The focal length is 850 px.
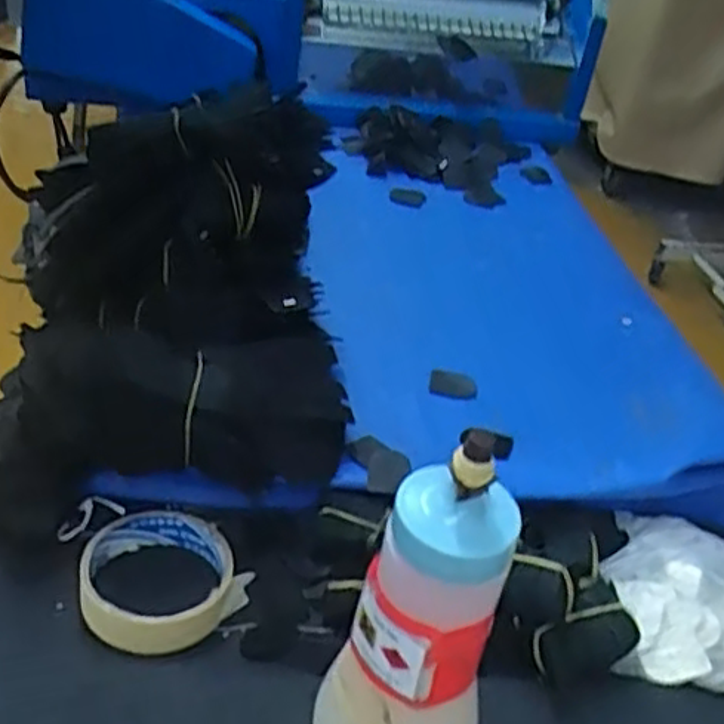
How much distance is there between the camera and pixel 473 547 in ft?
0.973

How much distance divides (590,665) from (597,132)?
249.5cm

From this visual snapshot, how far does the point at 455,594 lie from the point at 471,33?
33.90 inches

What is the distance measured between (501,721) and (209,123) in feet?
1.376

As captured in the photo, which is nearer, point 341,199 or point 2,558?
point 2,558

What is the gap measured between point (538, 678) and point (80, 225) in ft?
1.294

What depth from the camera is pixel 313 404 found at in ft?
1.709

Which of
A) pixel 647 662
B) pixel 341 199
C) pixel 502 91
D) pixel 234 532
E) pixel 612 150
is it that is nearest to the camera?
pixel 647 662

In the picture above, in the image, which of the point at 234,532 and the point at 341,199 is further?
the point at 341,199

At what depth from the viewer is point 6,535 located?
49.6 centimetres

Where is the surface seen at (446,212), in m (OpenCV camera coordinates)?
(0.086, -0.153, 0.867)

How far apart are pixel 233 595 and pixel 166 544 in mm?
63

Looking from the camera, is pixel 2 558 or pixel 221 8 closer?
pixel 2 558

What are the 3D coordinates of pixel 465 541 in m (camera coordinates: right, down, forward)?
(0.036, 0.062, 0.299)

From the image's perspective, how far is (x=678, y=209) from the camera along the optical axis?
8.788 feet

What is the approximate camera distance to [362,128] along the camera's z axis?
3.163ft

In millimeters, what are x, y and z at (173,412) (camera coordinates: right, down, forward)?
(-108, 29, 484)

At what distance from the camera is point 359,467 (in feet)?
1.742

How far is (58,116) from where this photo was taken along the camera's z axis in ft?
3.175

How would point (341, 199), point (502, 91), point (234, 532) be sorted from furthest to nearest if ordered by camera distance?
point (502, 91) → point (341, 199) → point (234, 532)

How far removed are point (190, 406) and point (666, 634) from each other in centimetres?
29.5

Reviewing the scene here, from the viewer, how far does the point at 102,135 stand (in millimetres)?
551

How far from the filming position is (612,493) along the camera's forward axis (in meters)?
0.547
